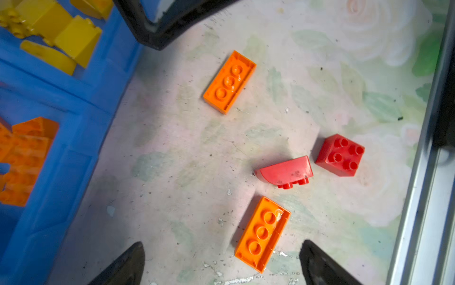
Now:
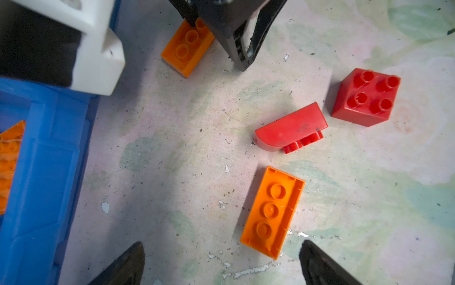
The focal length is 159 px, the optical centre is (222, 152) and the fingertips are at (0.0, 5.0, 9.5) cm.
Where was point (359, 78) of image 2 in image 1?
[338, 142]
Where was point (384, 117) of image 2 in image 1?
[351, 174]
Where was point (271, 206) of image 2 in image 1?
[262, 228]
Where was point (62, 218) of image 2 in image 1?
[71, 217]
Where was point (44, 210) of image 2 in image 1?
[58, 209]
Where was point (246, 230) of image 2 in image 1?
[240, 246]
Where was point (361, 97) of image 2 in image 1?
[338, 157]
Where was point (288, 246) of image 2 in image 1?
[271, 262]
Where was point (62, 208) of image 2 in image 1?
[72, 208]
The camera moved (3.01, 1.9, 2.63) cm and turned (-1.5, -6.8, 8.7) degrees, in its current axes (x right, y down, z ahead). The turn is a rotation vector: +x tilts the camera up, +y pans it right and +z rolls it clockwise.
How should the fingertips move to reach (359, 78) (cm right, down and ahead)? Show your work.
Same point in image 1: (338, 142)
Lens distortion: small, but non-square pixels can throw off triangulation
Estimated depth ≈ 11.8 cm
Right of the camera ≈ 10.1 cm
Down from the camera ≈ -5.1 cm
Offset = (right, down, depth) - fingertips = (10.1, -5.1, 11.8) - (0.0, 5.0, 9.5) = (10.1, -10.1, 2.3) cm
Between the fingers? no
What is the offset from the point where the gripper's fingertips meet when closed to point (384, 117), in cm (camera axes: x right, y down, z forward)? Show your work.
Same point in image 1: (351, 174)
Lens distortion: small, but non-square pixels can throw off triangulation
Estimated depth ≈ 11.7 cm
Right of the camera ≈ 12.0 cm
Down from the camera ≈ -2.4 cm
Offset = (right, down, depth) - fingertips = (12.0, -2.4, 11.7) - (0.0, 5.0, 9.5) = (12.0, -7.4, 2.2) cm
Between the fingers? no
